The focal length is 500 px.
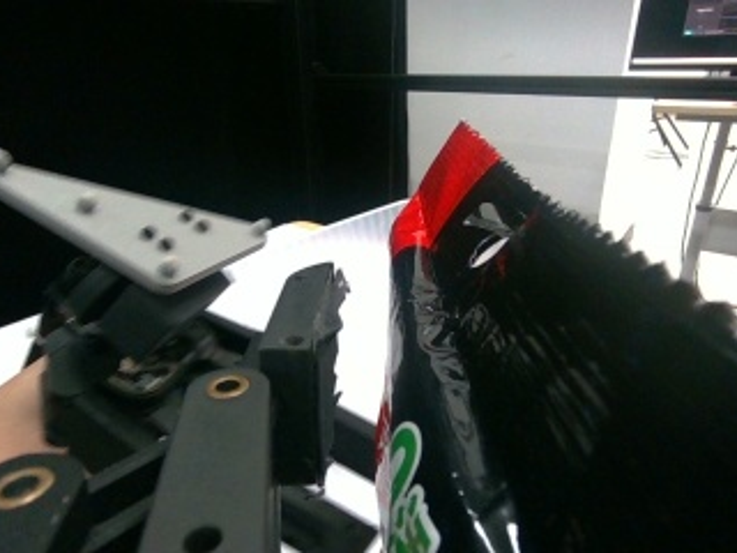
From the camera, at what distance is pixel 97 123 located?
115.4 centimetres

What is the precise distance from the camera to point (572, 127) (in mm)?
1668

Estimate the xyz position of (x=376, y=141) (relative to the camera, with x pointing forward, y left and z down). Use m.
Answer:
(1.731, -0.028, -0.466)

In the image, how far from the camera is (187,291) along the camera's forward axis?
0.575ft

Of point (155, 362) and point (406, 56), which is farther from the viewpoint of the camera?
point (406, 56)

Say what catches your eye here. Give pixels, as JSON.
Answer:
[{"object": "bag", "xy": [572, 381]}]

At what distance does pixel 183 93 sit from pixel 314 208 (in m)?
0.526

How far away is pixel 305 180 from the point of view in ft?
5.245

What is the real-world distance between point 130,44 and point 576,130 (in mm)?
1349

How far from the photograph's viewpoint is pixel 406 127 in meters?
1.798

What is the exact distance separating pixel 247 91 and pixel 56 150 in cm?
55.8

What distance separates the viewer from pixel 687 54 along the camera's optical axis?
134.1cm

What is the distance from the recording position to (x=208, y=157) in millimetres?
1414

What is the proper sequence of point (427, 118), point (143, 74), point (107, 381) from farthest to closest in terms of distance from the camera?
point (427, 118)
point (143, 74)
point (107, 381)

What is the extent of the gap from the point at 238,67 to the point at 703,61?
1.267 meters

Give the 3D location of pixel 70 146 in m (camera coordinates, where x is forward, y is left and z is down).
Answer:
(1.119, 0.670, -0.292)

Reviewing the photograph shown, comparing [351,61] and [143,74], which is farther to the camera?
[351,61]

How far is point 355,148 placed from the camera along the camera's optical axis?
1702mm
